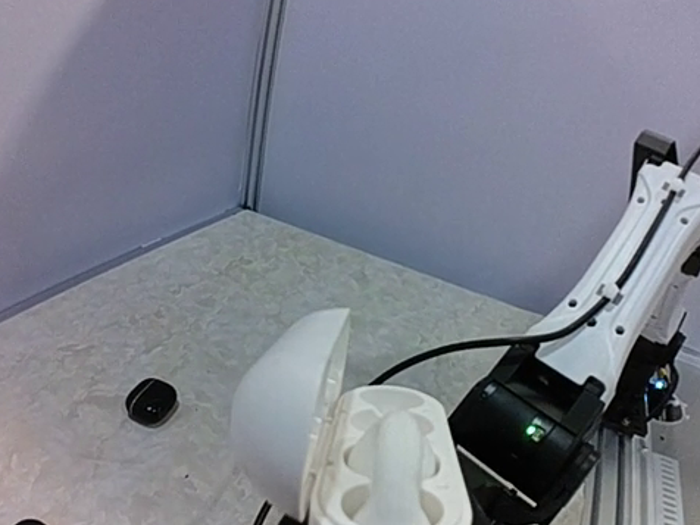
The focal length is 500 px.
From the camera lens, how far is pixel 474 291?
0.837 meters

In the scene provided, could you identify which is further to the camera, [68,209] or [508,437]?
[68,209]

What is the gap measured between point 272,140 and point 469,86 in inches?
16.52

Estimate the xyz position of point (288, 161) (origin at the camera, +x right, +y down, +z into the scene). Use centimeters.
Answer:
(-12.5, -20.5, 99.8)

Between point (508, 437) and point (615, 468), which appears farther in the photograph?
point (615, 468)

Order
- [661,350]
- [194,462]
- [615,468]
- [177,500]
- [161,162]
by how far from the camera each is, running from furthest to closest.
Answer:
[161,162], [661,350], [615,468], [194,462], [177,500]

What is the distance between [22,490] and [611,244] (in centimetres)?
51.4

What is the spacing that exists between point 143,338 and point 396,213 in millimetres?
521

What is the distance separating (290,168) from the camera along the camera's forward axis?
100.2 cm

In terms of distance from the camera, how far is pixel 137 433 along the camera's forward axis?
44.8cm

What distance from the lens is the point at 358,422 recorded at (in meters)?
0.086

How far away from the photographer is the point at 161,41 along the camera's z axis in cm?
68.3

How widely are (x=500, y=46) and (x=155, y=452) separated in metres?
0.754

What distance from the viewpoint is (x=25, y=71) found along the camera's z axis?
1.636 feet

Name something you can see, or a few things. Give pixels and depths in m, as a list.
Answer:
- open white charging case (387, 494): 0.064 m

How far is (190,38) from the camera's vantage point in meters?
0.737

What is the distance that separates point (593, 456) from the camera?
245 mm

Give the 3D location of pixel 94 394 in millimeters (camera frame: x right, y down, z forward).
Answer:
(-276, 142, 481)
